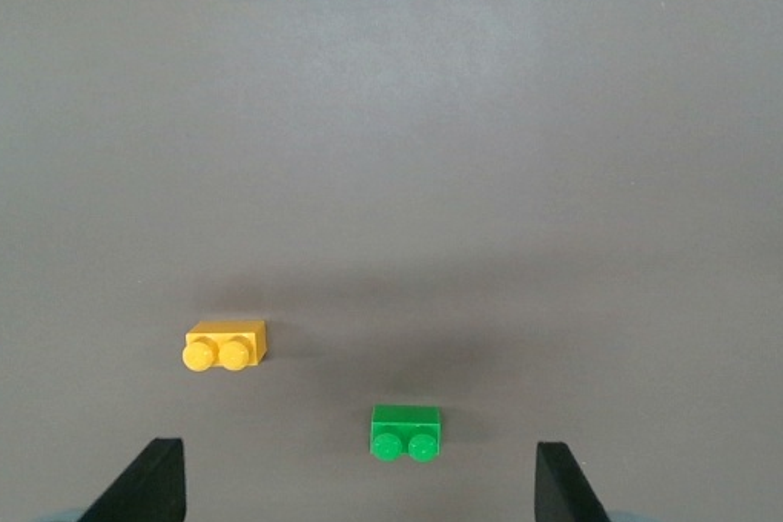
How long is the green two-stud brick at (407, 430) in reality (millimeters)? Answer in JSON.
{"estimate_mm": 62}

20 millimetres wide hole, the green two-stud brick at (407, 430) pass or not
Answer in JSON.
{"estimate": false}

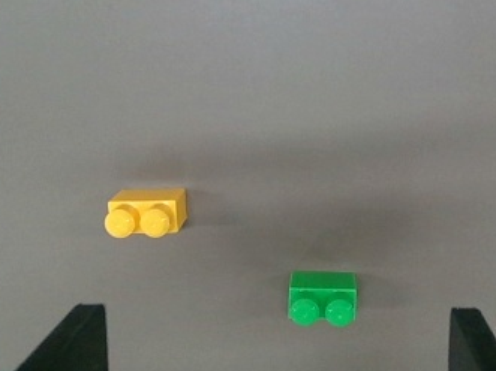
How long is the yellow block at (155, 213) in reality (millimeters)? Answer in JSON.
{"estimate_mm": 69}

